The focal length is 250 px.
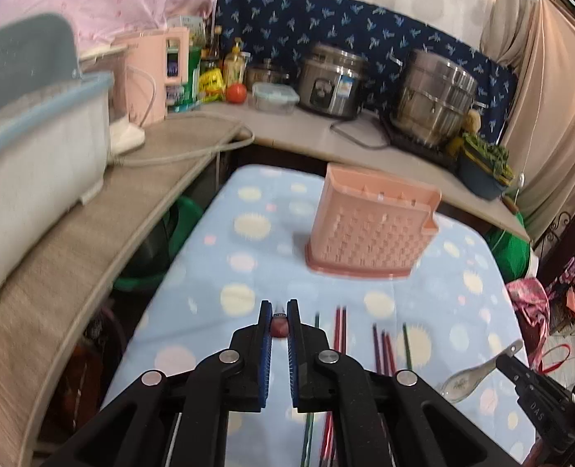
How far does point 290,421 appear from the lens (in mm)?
214

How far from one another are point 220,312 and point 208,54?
0.99 m

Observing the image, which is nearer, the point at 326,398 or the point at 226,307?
the point at 326,398

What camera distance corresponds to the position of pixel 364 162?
0.61 metres

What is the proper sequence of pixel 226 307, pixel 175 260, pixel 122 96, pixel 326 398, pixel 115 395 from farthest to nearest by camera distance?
pixel 122 96, pixel 175 260, pixel 226 307, pixel 115 395, pixel 326 398

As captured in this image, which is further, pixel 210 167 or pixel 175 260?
pixel 210 167

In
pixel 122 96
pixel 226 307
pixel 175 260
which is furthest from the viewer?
pixel 122 96

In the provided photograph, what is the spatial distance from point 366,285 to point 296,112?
672 millimetres

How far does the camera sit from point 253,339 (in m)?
0.09

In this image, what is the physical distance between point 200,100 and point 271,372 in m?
0.82

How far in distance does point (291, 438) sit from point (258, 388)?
0.22 m

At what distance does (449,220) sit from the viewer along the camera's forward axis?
56.6 cm

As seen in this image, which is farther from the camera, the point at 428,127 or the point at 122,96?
the point at 428,127

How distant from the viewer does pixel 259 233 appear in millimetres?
410

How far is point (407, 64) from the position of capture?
25.14 inches

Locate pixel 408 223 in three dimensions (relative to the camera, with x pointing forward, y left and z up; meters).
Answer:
(0.309, -0.160, 0.014)

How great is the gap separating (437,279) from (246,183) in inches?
16.42

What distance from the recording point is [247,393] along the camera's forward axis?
6.2 cm

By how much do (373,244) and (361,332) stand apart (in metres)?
0.12

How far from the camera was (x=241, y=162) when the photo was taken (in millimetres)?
717

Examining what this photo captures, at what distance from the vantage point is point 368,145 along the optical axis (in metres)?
0.72

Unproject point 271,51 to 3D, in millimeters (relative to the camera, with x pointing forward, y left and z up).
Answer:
(933, 67, 829)

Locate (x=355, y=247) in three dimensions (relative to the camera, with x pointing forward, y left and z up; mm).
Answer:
(341, -93, -19)
